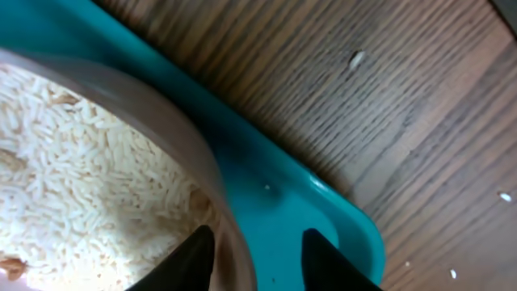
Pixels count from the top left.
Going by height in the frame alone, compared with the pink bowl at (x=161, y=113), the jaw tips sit lower.
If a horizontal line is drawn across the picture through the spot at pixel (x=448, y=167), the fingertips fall below it.
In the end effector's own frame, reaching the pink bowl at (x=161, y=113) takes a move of 29 mm to the left, 46 mm up and 6 mm forward.
